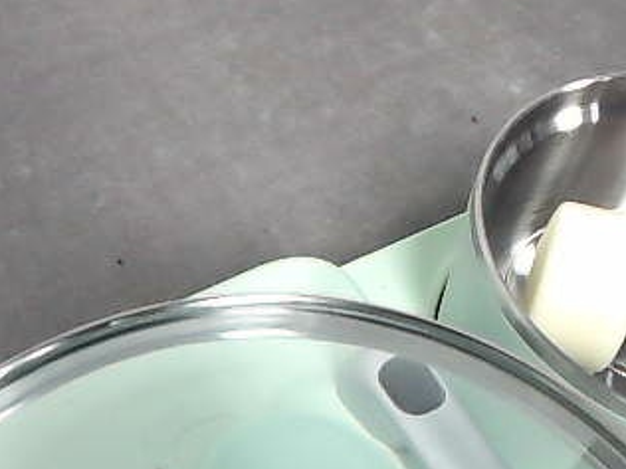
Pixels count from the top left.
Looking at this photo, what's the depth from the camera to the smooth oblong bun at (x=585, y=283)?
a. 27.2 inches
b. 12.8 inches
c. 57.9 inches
b

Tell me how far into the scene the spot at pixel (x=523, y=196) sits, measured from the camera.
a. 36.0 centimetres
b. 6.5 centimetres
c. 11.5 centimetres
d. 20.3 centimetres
a

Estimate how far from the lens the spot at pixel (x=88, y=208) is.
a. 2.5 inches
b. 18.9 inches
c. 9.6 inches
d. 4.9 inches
b

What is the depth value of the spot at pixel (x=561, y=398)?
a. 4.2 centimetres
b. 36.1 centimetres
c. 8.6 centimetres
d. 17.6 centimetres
d

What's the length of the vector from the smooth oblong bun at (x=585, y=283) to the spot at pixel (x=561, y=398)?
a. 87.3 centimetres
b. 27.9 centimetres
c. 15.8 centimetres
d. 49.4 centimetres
c

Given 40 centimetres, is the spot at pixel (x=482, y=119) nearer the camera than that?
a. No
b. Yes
a

